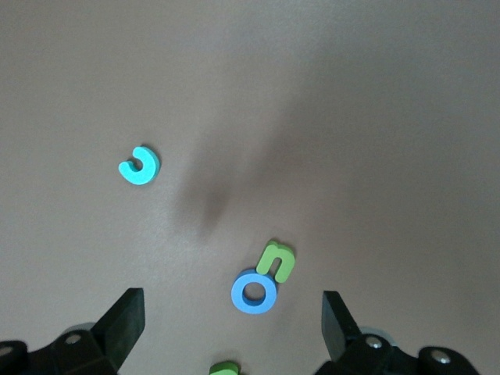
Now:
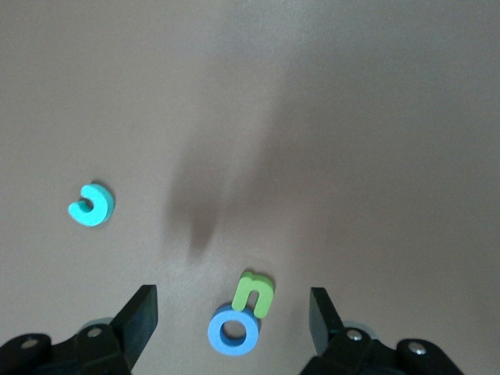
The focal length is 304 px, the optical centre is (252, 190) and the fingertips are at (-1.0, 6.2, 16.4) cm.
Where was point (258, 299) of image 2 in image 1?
[281, 266]
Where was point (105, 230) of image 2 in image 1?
[149, 190]
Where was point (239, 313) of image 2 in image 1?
[261, 277]
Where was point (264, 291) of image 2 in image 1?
[287, 259]
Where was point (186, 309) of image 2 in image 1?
[212, 270]
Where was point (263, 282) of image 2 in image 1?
[286, 251]
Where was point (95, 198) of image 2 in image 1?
[145, 159]
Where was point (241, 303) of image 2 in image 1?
[265, 268]
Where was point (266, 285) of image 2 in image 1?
[289, 254]
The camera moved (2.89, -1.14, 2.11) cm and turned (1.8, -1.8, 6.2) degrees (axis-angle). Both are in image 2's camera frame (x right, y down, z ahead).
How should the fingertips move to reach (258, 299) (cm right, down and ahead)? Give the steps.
Match in image 1: (281, 266)
Lens distortion: small
With the camera's turn undone = (281, 266) rotated by (-1.8, 1.8, -6.2) degrees = (300, 272)
Parallax in x = 300 - 258 = 42 px
Pixels from centre = 300 - 252 = 48 px
Depth = (focal length * move right - pixels from centre * move ahead) / parallax = (304 * 2.89 - 48 * 2.11) / 42 = (878.56 - 101.28) / 42 = 777.28 / 42 = 18.5 cm
Right of the camera = (x - centre x) * depth / focal length = (258 - 252) * 18.5 / 304 = 0.4 cm
Down from the camera = (y - centre y) * depth / focal length = (299 - 190) * 18.5 / 304 = 6.6 cm
Offset = (right, down, depth) - fingertips = (0.4, 6.6, 18.5) - (-1.0, 6.2, 16.4) = (1.4, 0.4, 2.1) cm
Would closing now pinch that exact spot? no
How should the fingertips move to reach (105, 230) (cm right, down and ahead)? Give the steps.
Match in image 1: (149, 190)
Lens distortion: small
With the camera's turn undone = (149, 190) rotated by (-1.8, 1.8, -6.2) degrees = (161, 210)
Parallax in x = 161 - 105 = 56 px
Pixels from centre = 161 - 252 = -91 px
Depth = (focal length * move right - pixels from centre * move ahead) / parallax = (304 * 2.89 - (-91) * 2.11) / 56 = (878.56 - (-192.01)) / 56 = 1070.57 / 56 = 19.1 cm
Right of the camera = (x - centre x) * depth / focal length = (105 - 252) * 19.1 / 304 = -9.2 cm
Down from the camera = (y - centre y) * depth / focal length = (230 - 190) * 19.1 / 304 = 2.5 cm
Offset = (right, down, depth) - fingertips = (-9.2, 2.5, 19.1) - (-1.0, 6.2, 16.4) = (-8.2, -3.7, 2.7) cm
Would closing now pinch that exact spot? no
